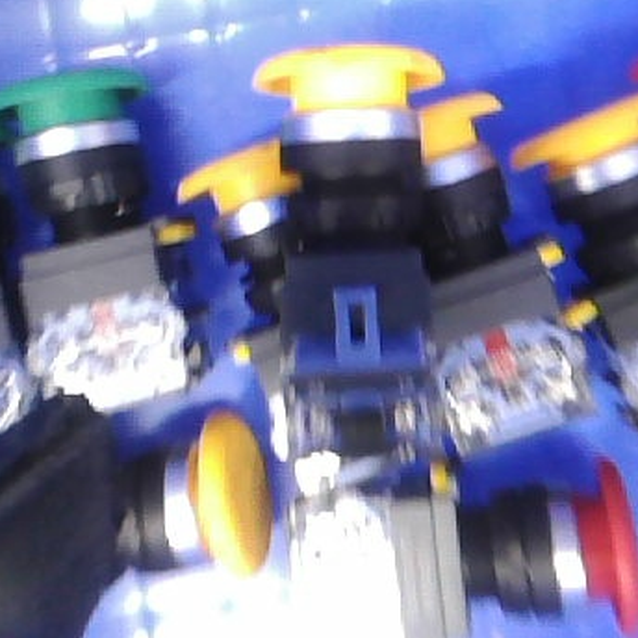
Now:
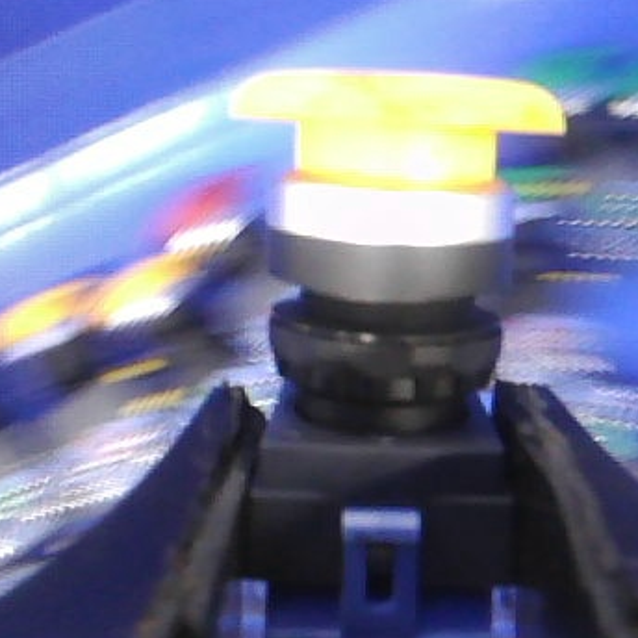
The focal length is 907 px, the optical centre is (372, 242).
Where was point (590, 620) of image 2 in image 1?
on the gripper
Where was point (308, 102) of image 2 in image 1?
moved
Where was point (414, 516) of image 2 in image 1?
moved
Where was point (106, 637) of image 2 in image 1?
on the gripper
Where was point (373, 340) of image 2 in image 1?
moved
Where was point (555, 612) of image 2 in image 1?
on the gripper
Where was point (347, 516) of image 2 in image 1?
moved
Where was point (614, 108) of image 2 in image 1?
out of view
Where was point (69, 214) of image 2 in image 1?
out of view
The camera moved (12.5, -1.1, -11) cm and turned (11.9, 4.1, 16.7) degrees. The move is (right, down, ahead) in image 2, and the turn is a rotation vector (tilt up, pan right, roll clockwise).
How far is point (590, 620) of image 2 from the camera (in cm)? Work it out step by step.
Match in image 1: it moves with the camera, so can't triangulate
Depth ≈ 7.5 cm
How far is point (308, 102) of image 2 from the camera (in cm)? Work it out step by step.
Match in image 1: it moved, so can't triangulate
Depth ≈ 9.4 cm
